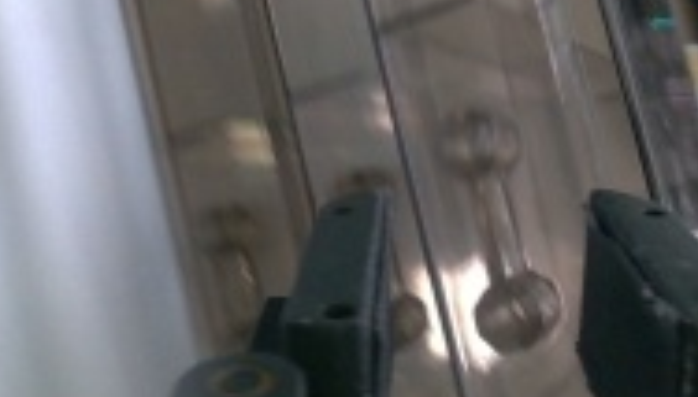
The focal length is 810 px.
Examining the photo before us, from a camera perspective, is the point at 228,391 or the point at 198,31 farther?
the point at 198,31

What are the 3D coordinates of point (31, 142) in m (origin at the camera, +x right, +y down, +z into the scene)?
(-0.061, -0.011, 0.162)

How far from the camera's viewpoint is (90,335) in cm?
16.2

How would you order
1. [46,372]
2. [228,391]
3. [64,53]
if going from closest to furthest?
[228,391] < [46,372] < [64,53]

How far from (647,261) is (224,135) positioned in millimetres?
115

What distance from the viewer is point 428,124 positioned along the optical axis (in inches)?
5.67

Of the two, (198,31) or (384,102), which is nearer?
(384,102)

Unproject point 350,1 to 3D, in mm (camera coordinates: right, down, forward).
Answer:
(1, -39, 162)

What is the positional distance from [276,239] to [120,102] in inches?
1.87

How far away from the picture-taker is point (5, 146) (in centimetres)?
15.8

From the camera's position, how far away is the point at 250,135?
0.18 m

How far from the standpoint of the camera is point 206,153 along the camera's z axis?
0.597 feet

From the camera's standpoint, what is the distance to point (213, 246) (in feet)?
0.59

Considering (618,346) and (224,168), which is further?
(224,168)

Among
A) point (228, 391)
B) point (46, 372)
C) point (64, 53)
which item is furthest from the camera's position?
point (64, 53)

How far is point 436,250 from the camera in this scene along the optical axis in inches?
5.66

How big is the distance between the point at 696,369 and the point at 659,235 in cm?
2.0

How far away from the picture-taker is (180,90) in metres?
0.18

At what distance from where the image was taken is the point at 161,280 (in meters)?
0.18

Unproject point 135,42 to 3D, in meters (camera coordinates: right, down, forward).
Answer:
(-0.048, -0.036, 0.190)

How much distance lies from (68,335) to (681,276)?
0.391 ft

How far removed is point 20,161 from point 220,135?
0.04 m

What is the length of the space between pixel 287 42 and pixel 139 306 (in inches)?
2.51
